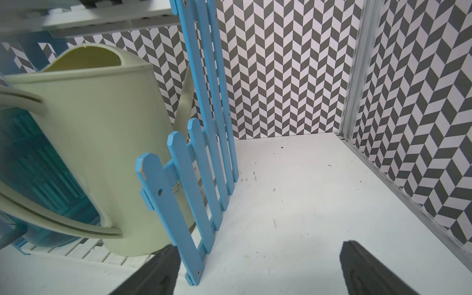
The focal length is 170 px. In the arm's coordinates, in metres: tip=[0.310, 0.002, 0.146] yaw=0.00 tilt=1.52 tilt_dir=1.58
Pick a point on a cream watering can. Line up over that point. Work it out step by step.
Cream watering can: at (92, 100)
Going straight down, the gripper lands: below the image
Gap right in the image ≈ -0.127 m
Gap up in the image ≈ 0.081 m
Image right, in the arm's axes = (cos(yaw), sin(yaw)) = (cos(0.00), sin(0.00)) = (1.000, 0.000)
Image up, in the arm's axes = (-sin(yaw), cos(yaw)) = (0.000, 1.000)
Move = gap right · image right + gap up · image up = -0.127 · (1.000, 0.000) + 0.081 · (0.000, 1.000) = (-0.127, 0.081) m
New position = tip + move = (0.310, 0.002) + (-0.127, 0.081) = (0.183, 0.083) m
Length of the move = √((-0.127)² + 0.081²) = 0.151 m
Lined up before the move (within 0.02 m)? 0.151 ≥ 0.02, so no
